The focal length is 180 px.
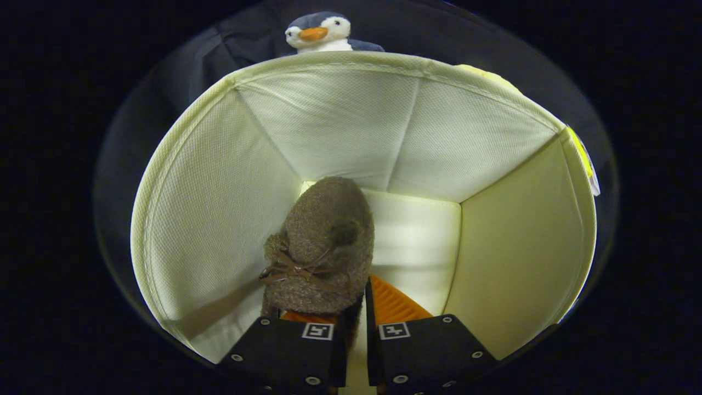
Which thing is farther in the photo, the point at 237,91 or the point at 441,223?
the point at 441,223

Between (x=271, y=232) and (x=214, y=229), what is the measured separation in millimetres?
68

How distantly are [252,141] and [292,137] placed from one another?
0.03 meters

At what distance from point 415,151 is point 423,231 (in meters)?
0.11

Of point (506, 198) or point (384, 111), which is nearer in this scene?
point (384, 111)

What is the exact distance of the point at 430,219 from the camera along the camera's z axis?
188 mm

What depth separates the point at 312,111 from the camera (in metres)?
0.09

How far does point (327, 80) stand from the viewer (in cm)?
6.5

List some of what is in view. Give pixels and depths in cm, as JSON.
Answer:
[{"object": "open cream storage box", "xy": [208, 181], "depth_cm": 6.6}]

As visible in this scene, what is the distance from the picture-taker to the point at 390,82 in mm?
62

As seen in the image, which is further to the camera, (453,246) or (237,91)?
(453,246)

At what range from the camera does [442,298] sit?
16.7 centimetres

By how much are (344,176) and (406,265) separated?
4.93 inches

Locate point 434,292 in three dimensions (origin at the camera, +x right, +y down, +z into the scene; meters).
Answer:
(0.089, 0.116, 0.170)

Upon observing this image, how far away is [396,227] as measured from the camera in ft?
0.62

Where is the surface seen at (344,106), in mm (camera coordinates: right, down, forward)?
(-6, -59, 82)

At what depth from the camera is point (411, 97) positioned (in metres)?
0.07

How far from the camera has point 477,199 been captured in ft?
0.51
